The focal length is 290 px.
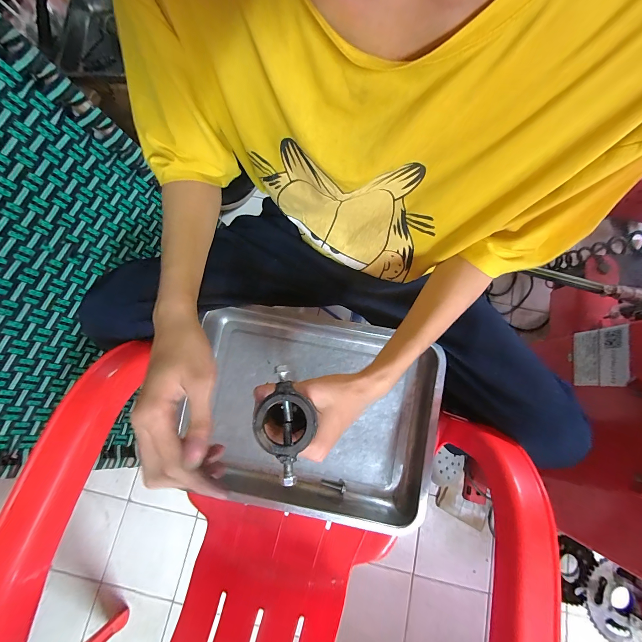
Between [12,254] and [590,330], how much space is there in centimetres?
99.9

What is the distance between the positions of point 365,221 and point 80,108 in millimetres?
515

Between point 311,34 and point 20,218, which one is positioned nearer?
point 311,34

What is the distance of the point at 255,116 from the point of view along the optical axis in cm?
29.4

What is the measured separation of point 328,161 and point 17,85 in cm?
50.1

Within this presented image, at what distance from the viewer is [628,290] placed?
461 mm

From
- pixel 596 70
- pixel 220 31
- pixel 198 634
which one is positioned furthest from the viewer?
pixel 198 634

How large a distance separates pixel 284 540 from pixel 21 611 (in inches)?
12.21

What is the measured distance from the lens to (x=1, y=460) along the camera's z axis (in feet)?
1.643

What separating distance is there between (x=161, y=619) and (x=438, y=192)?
115.8 centimetres

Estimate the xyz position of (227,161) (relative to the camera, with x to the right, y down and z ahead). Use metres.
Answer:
(-0.111, -0.189, 0.346)

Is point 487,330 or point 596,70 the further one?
point 487,330

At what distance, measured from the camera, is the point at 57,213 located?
492mm

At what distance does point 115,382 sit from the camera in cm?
34.2

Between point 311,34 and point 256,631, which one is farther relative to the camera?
point 256,631

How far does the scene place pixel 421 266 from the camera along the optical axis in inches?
16.43

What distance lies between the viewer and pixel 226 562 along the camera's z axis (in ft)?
1.411

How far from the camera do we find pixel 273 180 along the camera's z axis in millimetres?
380

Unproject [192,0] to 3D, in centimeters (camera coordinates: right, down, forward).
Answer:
(-9.2, -23.1, 20.9)

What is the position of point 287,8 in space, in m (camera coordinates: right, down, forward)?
(-0.023, -0.214, 0.199)

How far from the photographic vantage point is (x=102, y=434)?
329mm

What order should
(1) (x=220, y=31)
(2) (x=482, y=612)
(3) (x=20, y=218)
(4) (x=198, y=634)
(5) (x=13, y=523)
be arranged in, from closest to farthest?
(1) (x=220, y=31)
(5) (x=13, y=523)
(4) (x=198, y=634)
(3) (x=20, y=218)
(2) (x=482, y=612)

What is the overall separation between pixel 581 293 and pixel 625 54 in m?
0.550
